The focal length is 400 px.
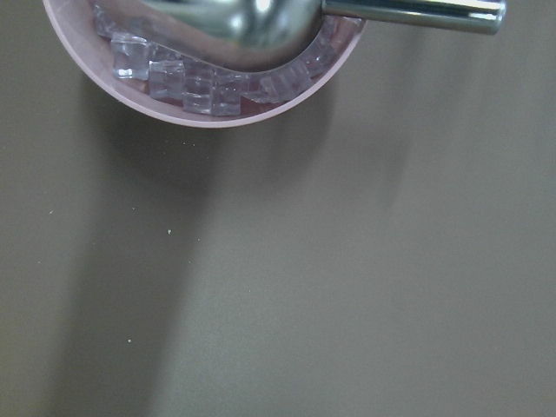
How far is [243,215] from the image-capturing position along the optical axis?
33.3cm

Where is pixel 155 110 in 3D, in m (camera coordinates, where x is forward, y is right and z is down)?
(0.238, -0.074, -0.057)

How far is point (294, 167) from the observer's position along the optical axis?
0.332 meters

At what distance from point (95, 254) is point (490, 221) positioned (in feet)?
1.083

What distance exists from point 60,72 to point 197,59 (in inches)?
5.64

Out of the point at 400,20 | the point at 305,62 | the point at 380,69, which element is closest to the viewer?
the point at 400,20

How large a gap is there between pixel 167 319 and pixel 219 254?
0.071m

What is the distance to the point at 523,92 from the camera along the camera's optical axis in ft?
1.085

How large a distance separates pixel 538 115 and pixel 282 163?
216mm

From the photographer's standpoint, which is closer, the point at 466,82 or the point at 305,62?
the point at 305,62

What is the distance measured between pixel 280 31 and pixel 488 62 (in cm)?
20.0

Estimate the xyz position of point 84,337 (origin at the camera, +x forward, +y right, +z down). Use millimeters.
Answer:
(337, -163, 110)

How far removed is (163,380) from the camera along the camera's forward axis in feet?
1.116

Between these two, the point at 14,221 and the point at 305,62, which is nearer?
the point at 305,62

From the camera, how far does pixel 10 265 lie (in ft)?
1.091

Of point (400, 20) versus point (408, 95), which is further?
point (408, 95)

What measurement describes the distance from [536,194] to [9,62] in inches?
17.56

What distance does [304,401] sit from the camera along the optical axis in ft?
1.125

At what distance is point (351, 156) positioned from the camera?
33.2 centimetres

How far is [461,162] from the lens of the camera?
333 mm

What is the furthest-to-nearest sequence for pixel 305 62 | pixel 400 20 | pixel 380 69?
1. pixel 380 69
2. pixel 305 62
3. pixel 400 20

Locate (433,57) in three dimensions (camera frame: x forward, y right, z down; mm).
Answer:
(328, 126, -122)

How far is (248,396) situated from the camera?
0.342m
